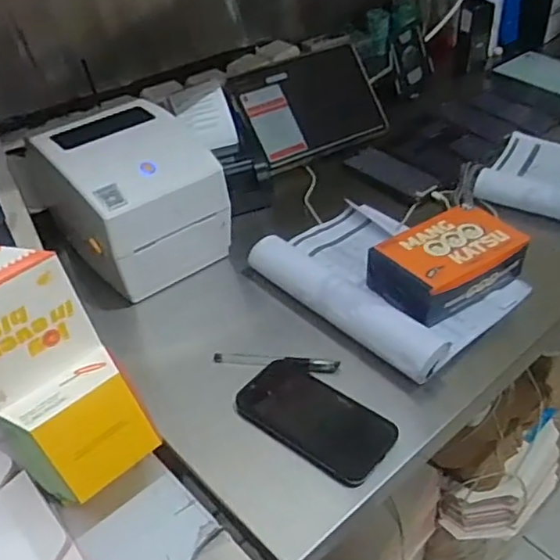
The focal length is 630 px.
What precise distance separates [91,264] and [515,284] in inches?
22.13

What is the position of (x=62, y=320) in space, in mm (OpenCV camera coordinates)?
(-194, 37, 577)

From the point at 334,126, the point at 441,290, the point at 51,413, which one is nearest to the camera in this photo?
the point at 51,413

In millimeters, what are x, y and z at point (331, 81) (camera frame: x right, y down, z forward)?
(94, -355, 1155)

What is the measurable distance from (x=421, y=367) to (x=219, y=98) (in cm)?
55.9

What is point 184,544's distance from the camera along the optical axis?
1.942ft

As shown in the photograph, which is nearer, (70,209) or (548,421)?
(70,209)

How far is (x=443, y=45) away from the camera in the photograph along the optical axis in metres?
1.453

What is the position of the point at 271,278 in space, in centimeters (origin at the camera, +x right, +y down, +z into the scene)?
(-1.1, -0.1, 83.6)

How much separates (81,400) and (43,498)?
0.421ft

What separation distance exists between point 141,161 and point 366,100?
0.497m

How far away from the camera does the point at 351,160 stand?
108.0cm

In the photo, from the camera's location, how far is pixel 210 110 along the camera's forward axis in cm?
99.3

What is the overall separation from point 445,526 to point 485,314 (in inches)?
18.05

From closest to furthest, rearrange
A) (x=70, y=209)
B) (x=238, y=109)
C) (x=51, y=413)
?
(x=51, y=413) < (x=70, y=209) < (x=238, y=109)

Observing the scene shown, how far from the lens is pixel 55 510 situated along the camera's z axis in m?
0.604

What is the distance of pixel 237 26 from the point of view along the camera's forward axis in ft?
4.662

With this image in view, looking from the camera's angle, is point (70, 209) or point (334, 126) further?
point (334, 126)

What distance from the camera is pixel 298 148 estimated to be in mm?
1076

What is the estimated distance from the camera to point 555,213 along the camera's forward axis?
0.957 m

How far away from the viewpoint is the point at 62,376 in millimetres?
583

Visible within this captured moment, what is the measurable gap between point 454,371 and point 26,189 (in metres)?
0.646

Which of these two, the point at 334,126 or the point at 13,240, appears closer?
the point at 13,240
